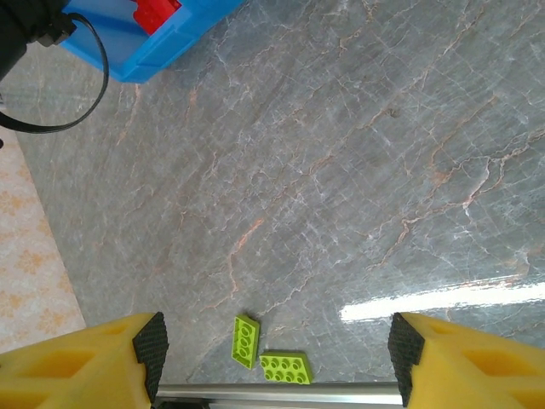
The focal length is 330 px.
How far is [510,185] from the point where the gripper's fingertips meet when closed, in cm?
22.3

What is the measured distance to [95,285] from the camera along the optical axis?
0.64m

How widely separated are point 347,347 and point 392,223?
142 mm

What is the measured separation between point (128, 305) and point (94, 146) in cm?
28.0

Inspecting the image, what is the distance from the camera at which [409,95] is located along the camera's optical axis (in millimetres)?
261

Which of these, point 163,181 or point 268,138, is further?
point 163,181

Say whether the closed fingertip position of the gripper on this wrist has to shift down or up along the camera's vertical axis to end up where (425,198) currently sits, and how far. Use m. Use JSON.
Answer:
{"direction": "up", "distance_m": 0.038}

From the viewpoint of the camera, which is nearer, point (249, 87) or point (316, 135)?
point (316, 135)

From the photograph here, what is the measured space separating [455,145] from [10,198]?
2.958 feet

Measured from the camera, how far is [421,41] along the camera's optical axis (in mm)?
249

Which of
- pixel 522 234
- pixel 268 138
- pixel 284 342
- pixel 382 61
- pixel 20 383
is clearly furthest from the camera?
pixel 284 342

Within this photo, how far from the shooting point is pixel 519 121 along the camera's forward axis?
0.22 m

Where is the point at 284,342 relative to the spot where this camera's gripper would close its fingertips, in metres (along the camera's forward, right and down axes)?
(0.294, 0.010, 0.128)

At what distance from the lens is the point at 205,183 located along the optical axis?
412 mm

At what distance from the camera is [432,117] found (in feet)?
0.83

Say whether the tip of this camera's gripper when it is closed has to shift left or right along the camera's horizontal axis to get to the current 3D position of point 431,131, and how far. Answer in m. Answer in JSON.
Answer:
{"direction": "right", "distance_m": 0.120}

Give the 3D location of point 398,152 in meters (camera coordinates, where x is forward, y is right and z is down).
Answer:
(0.273, 0.101, -0.041)

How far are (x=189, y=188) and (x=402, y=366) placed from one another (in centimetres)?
38.0

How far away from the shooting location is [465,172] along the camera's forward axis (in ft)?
0.82

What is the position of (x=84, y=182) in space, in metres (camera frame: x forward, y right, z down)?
(0.590, -0.342, -0.034)

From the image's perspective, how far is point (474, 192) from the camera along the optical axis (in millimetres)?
248

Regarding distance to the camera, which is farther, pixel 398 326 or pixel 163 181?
pixel 163 181

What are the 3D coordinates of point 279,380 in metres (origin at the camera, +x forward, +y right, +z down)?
(0.386, 0.004, 0.209)

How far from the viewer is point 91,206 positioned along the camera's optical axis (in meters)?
0.59

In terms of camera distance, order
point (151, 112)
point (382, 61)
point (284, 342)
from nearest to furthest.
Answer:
1. point (382, 61)
2. point (284, 342)
3. point (151, 112)

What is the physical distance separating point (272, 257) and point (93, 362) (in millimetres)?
313

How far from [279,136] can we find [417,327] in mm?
278
